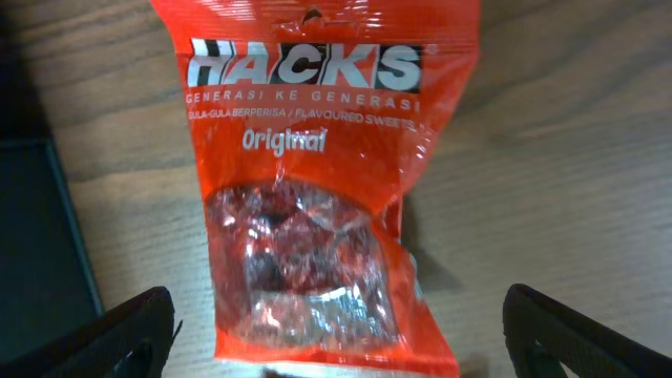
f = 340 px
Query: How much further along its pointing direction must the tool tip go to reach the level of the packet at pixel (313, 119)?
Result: ~4.0 centimeters
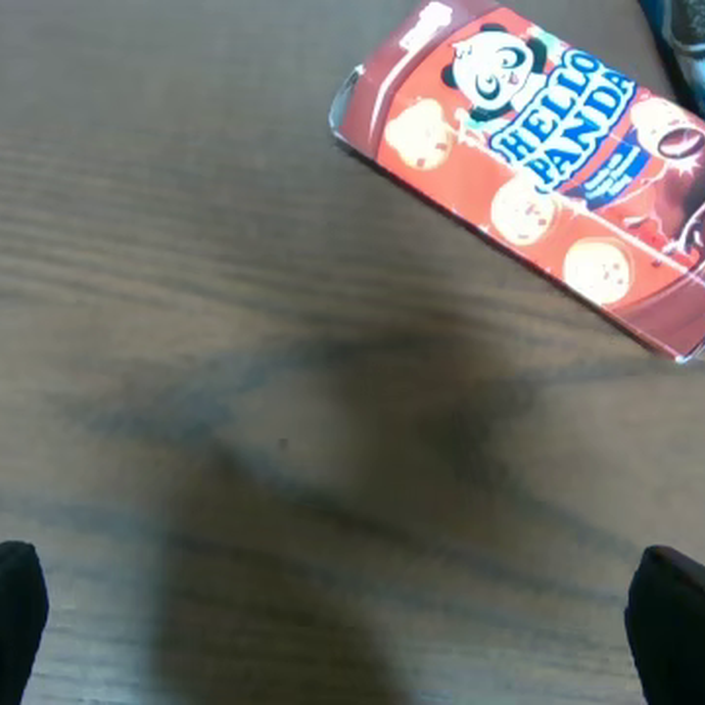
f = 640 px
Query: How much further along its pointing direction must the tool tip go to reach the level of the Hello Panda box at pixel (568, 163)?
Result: ~13.4 centimeters
